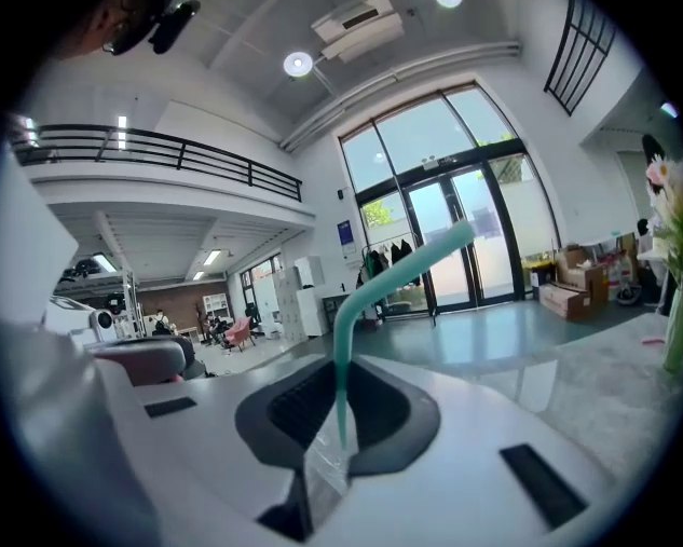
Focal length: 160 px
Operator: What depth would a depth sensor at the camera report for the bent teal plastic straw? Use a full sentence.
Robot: The bent teal plastic straw appears at a camera distance of 0.14 m.
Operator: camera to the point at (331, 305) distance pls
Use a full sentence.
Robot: Seen from the camera, the point at (331, 305) lies at a depth of 3.40 m.
